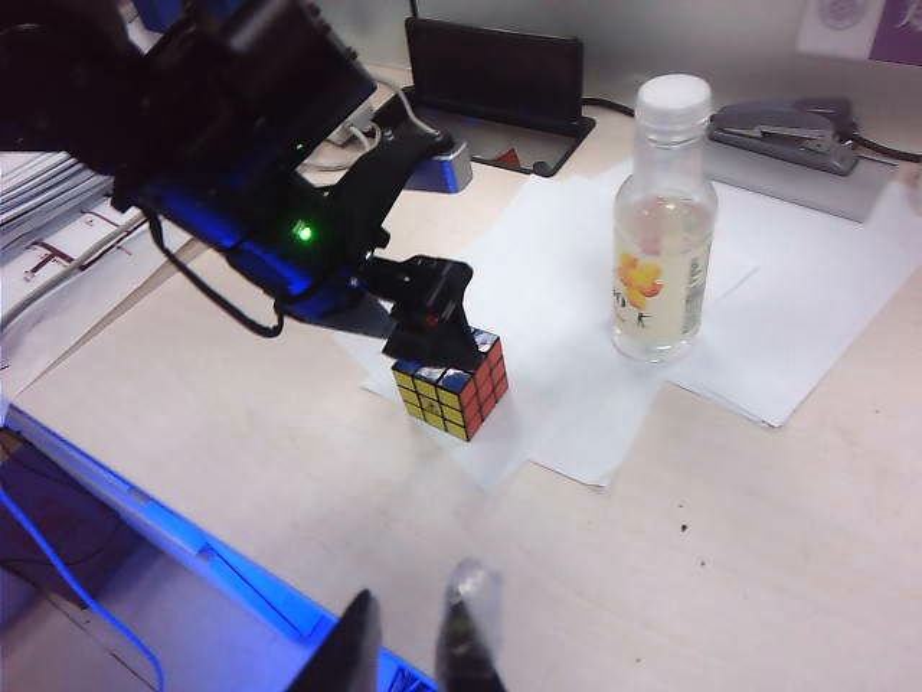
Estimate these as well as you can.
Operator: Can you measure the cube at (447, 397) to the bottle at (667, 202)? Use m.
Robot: 0.187 metres
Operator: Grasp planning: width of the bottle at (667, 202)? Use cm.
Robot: 5.9 centimetres
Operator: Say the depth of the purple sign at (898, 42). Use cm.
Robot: 54.4 centimetres
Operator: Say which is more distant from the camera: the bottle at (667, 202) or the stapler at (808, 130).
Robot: the stapler
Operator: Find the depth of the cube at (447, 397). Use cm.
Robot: 44.2 centimetres
